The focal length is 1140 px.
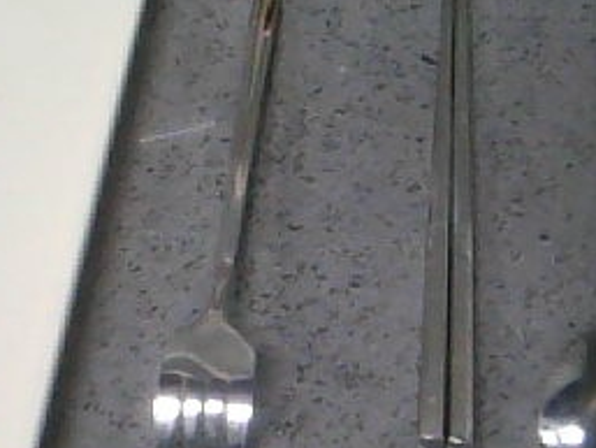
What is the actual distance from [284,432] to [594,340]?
0.085 metres

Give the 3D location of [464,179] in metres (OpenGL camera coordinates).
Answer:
(0.049, 0.013, -0.334)

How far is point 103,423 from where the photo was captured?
294mm

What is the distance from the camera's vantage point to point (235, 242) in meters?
0.323

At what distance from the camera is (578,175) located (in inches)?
13.20

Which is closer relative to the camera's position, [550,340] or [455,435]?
[455,435]

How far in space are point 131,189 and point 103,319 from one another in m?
0.044

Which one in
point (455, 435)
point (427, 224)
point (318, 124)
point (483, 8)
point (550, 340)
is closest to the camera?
point (455, 435)

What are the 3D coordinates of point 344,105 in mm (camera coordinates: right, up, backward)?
(14, 37, -353)

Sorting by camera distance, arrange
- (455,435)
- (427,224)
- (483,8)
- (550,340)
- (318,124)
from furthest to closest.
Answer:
(483,8)
(318,124)
(427,224)
(550,340)
(455,435)

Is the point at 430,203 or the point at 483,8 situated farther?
the point at 483,8

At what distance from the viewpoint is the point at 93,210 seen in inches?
12.69

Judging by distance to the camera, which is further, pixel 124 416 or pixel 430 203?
pixel 430 203

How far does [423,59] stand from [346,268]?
0.084m

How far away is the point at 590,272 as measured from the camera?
316 mm

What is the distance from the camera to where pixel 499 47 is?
0.366 metres

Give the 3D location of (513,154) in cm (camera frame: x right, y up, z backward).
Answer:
(6.4, 2.1, -34.1)

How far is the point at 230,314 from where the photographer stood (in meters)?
0.311

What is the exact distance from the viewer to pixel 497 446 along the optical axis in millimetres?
288

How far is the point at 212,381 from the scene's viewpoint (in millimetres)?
297

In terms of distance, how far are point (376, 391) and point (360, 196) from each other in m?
0.062

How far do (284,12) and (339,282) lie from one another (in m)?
0.107

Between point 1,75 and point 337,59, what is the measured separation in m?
0.108
